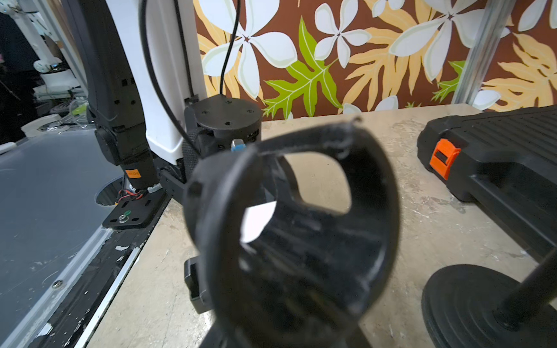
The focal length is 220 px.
**From where the camera stands, is the point at (179, 328) or the point at (407, 199) closer?**
point at (179, 328)

**For the log: distance between the point at (103, 126) and the point at (179, 328), in cm? Just the number.**
26.2

**Estimate depth: the point at (51, 186). (Unit: cm) Just the number.**
44.7

**Work out how far the point at (178, 241) is from the camera's viewpoint. (Unit: cm) Just the number.**
31.1

**Estimate the camera's range to the point at (495, 184). (Unit: cm) Just the number.**
27.6

**how far is it the point at (178, 241) to the point at (51, 186)
(Unit: cm) Just the number.**
35.4

**i need the depth for the point at (103, 126)
(Unit: cm) Just the number.**
29.9

**How far is the point at (467, 211) from me, looking through this camera, in cm? Just the number.**
30.0

